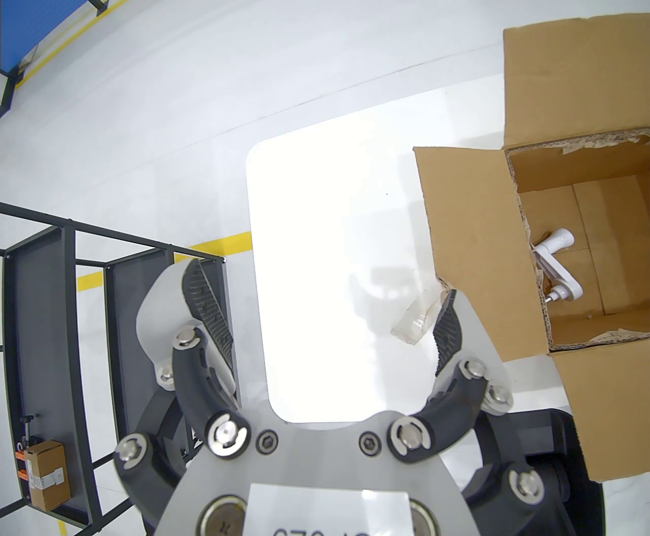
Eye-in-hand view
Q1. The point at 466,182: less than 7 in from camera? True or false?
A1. False.

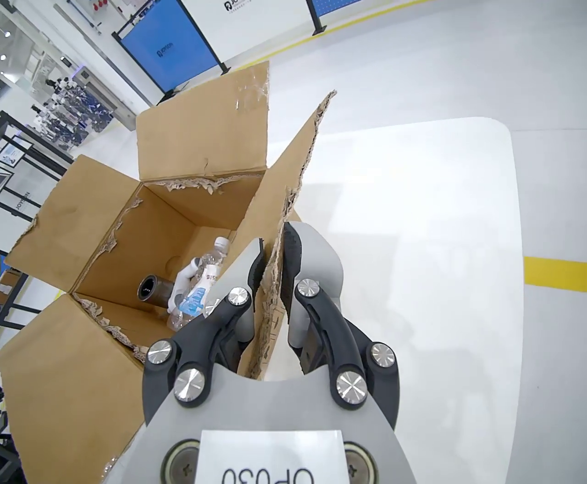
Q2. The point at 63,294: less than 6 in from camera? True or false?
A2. False.

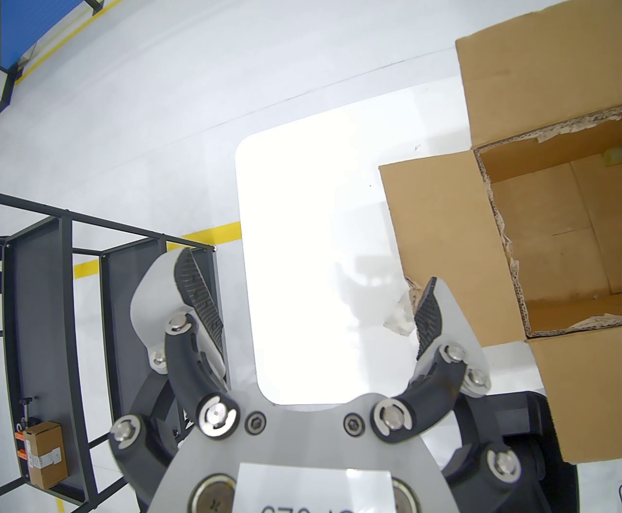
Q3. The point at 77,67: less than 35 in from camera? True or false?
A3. False.

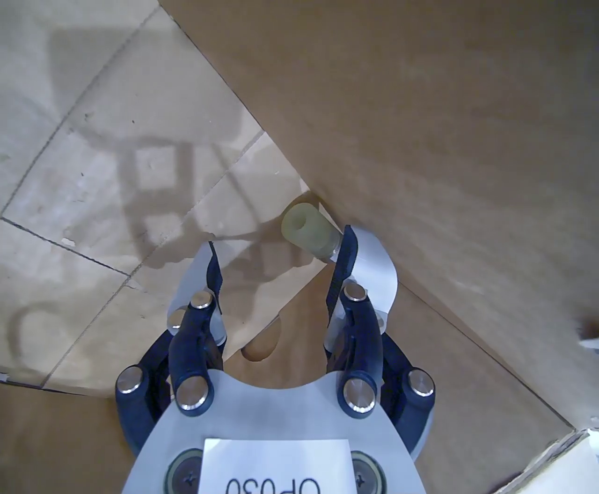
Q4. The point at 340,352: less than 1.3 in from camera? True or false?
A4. False.

